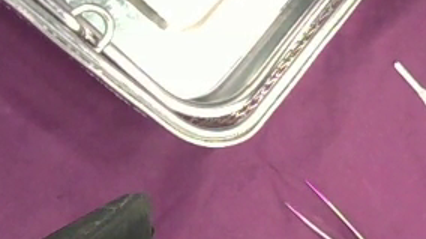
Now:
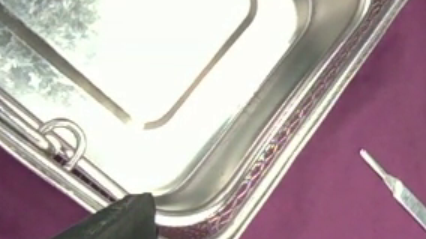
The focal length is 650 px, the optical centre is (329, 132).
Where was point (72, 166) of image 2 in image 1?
[101, 49]
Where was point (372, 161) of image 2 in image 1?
[407, 74]
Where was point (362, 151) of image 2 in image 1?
[396, 63]
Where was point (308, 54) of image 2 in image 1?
out of view
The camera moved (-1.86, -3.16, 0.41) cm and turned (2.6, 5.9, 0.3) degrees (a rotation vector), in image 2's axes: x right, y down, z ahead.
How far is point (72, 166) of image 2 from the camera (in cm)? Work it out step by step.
In image 1: (101, 49)
Lens distortion: small
Corrected for the turn = (101, 49) rotated by (-2.6, -5.9, -0.3) degrees = (24, 77)
Disparity in y = 77 - 166 = -89 px
Pixels from centre = 77 - 132 = -55 px
Depth = (focal length * move down - pixels from centre * move ahead) / disparity = (650 * (-3.16) - (-55) * 0.41) / (-89) = (-2054 - (-22.55)) / (-89) = -2031.45 / (-89) = 22.8 cm
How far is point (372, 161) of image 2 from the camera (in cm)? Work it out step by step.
In image 1: (407, 74)
Lens distortion: small
Corrected for the turn = (407, 74) rotated by (-2.6, -5.9, -0.3) degrees = (339, 104)
Disparity in y = 104 - 161 = -57 px
Pixels from centre = 104 - 132 = -28 px
Depth = (focal length * move down - pixels from centre * move ahead) / disparity = (650 * (-3.16) - (-28) * 0.41) / (-57) = (-2054 - (-11.48)) / (-57) = -2042.52 / (-57) = 35.8 cm
